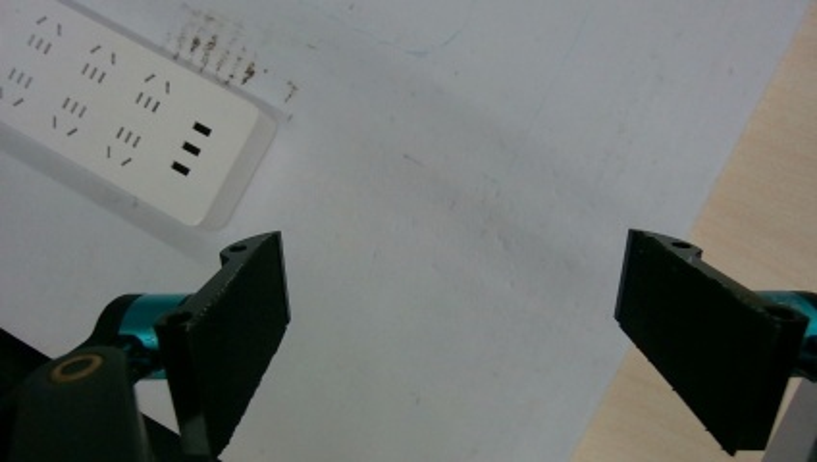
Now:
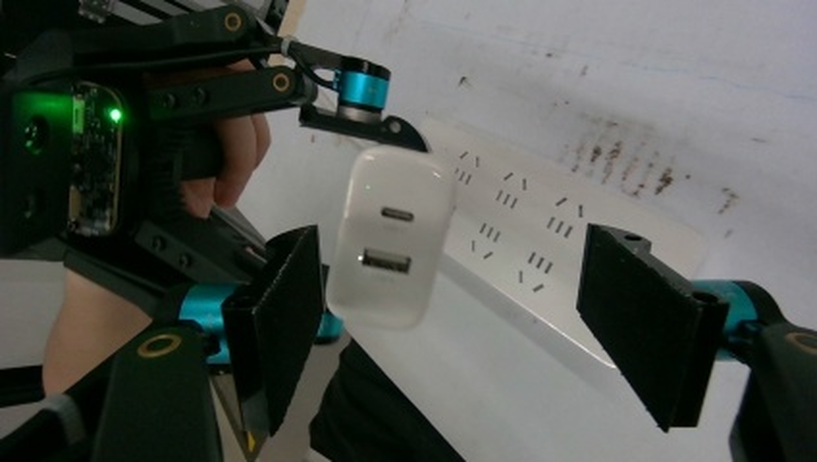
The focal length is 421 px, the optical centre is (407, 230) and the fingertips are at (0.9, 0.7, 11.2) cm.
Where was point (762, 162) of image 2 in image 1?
[312, 64]
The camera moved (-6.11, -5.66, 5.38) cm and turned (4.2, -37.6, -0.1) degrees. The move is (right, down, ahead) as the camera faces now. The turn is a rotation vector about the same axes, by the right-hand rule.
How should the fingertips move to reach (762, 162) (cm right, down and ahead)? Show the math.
Match in image 1: (312, 64)
Lens distortion: small
With the camera's turn undone = (312, 64) rotated by (-4.2, 37.6, 0.1) degrees = (601, 89)
Disparity in x = 601 - 762 = -161 px
Pixels from centre = 601 - 407 = 194 px
Depth = (focal length * move right - pixels from centre * move ahead) / disparity = (421 * (-6.11) - 194 * 5.38) / (-161) = (-2572.31 - 1043.72) / (-161) = -3616.03 / (-161) = 22.5 cm
Right of the camera: about 19.2 cm
Down from the camera: about -3.7 cm
From the fingertips = (right, down, depth) - fingertips = (19.2, -3.7, 22.5) - (0.9, 0.7, 11.2) = (18.3, -4.4, 11.3) cm
Between the fingers? no
